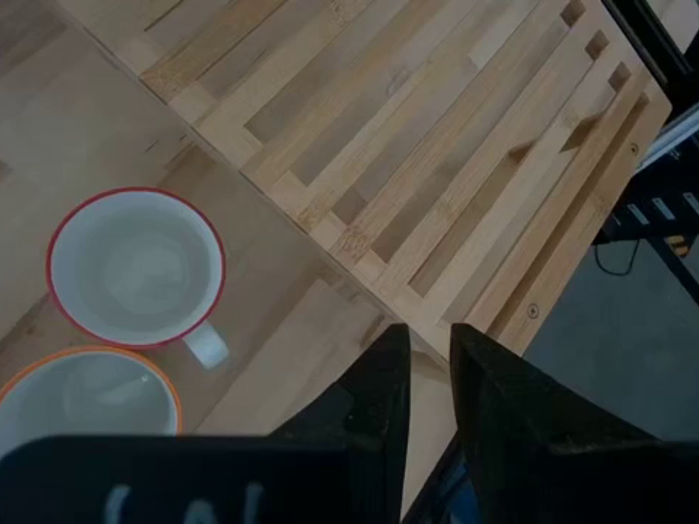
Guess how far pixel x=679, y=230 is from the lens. 66.2 cm.
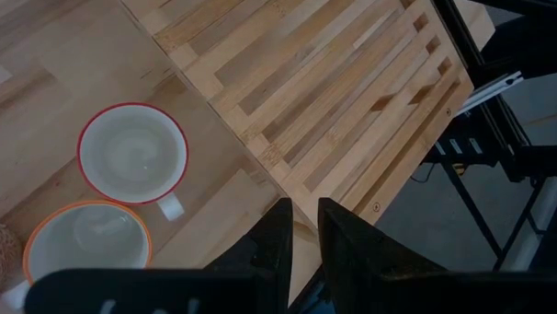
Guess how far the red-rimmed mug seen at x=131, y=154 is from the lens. 32.6 cm.
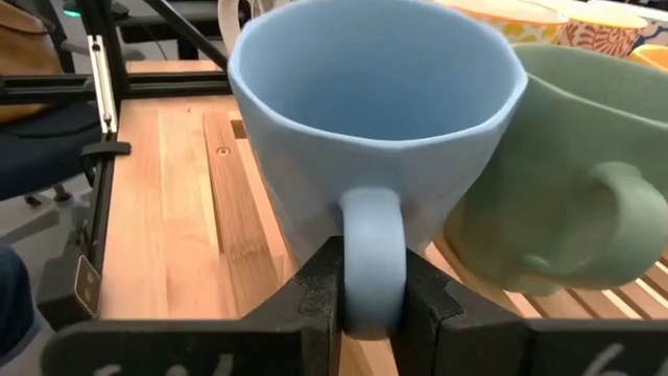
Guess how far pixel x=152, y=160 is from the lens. 47.8 cm.
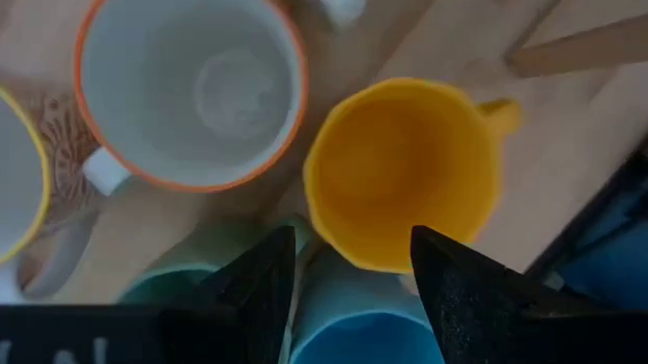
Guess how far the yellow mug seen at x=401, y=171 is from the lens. 22.7 cm.
